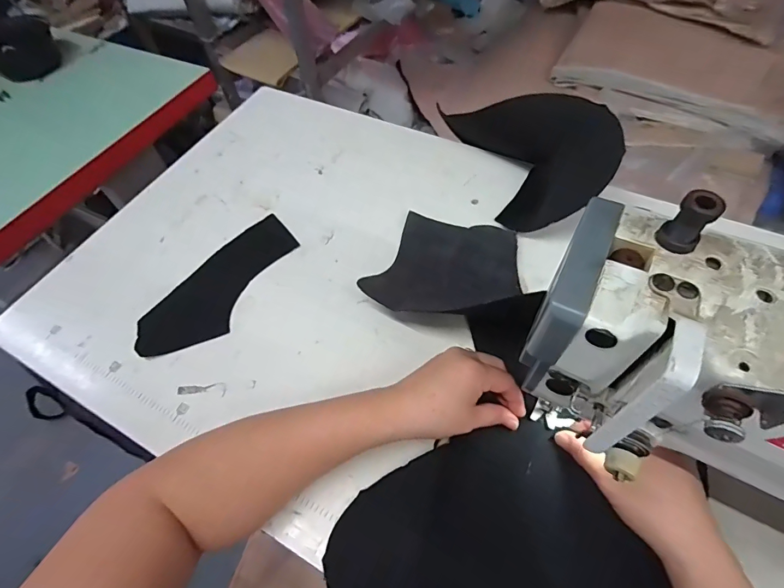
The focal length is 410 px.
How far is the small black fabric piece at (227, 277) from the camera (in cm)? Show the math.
Opposite edges: (142, 357), (288, 230)
True size: about 23.3 cm
Size in the image = sqrt((288 - 142)^2 + (357 - 230)^2) = 194 px
Distance from the camera = focal length * true size / size in the image = 410 * 23.3 / 194 = 49.2 cm
